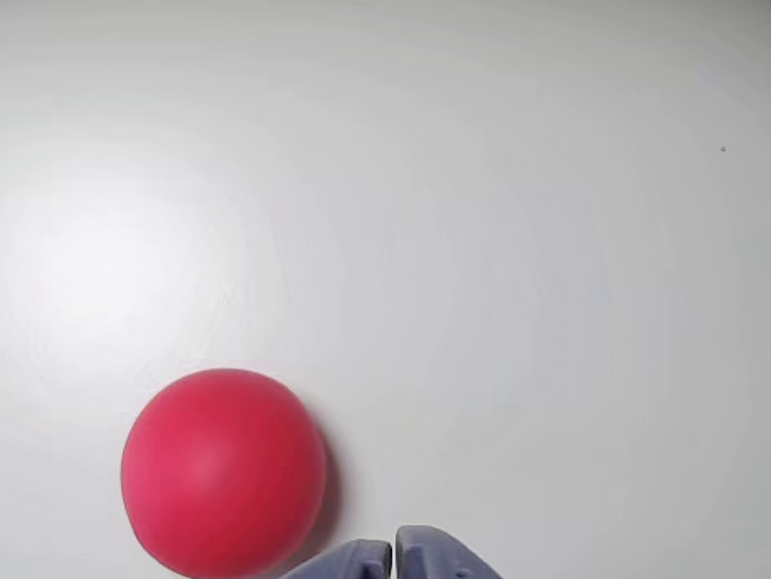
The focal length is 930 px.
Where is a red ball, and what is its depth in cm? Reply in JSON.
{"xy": [226, 473], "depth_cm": 23.4}
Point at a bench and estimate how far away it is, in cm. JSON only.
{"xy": [68, 184], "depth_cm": 30.4}
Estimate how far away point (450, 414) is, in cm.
29.8
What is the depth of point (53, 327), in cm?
29.8
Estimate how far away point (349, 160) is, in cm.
30.7
